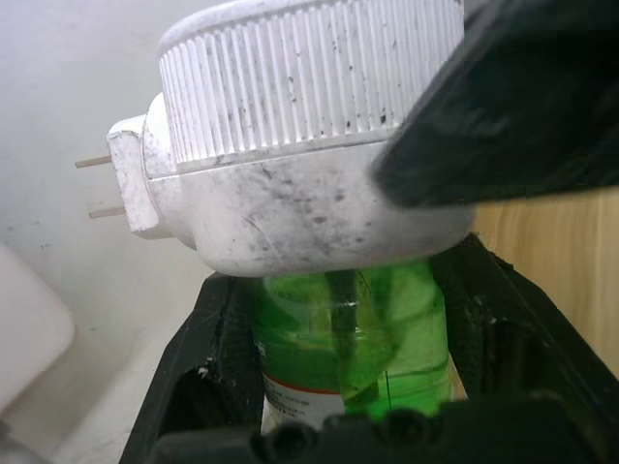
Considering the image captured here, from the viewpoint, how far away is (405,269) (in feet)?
0.234

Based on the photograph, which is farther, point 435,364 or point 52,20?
point 52,20

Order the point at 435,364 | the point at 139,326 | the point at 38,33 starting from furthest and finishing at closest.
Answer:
the point at 139,326, the point at 38,33, the point at 435,364

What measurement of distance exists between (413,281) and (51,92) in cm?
17.8

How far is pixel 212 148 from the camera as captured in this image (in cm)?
5.8

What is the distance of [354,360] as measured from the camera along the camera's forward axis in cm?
7.2

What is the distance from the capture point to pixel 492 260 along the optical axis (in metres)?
0.072

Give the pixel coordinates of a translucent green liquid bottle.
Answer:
[350, 338]

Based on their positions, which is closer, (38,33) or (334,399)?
(334,399)

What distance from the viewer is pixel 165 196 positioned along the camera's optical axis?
6.6 centimetres

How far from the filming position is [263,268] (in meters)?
0.060

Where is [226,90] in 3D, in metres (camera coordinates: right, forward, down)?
(-0.012, 0.056, -0.021)

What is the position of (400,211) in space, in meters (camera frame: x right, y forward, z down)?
(0.013, 0.057, -0.003)

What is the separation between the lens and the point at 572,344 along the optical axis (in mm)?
59

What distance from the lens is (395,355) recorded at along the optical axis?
0.072 m

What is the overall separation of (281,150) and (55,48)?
0.552 ft

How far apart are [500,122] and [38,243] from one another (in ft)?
0.608
